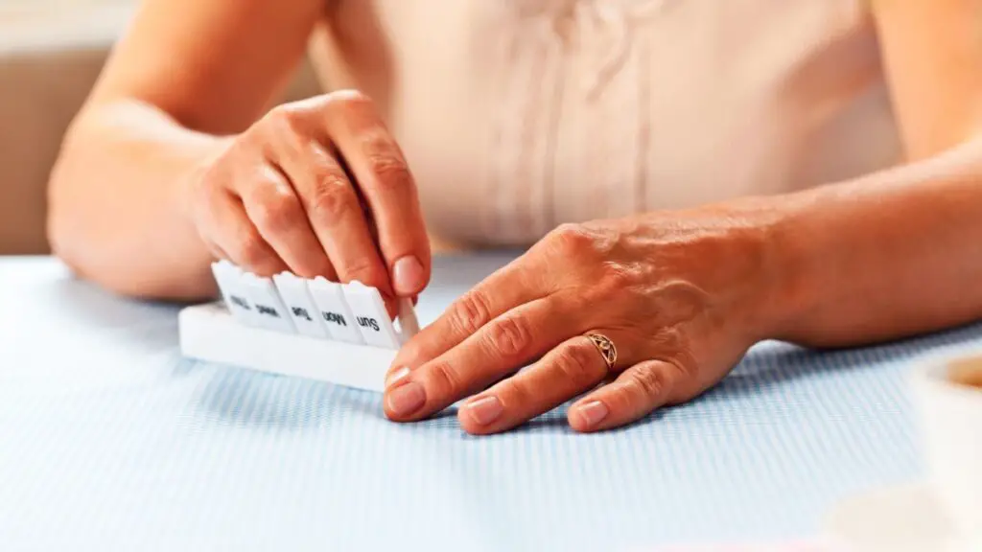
- Calculate the distance from the weekly pill box @ 297,327 to pixel 257,305. Report lengths in mm.
- About 25 millimeters.
- distance camera the weekly pill box @ 297,327
Report lengths in mm.
- About 770 millimeters.
- Determine the distance from pixel 851,347 to pixel 953,473. Report lengths in mm.
- About 261 millimeters.
- Assess if pixel 953,473 is at a larger distance from the camera than pixel 257,305. True or false?
- False.
- distance from camera to pixel 851,347? Report lengths in mm.
- About 768 millimeters.
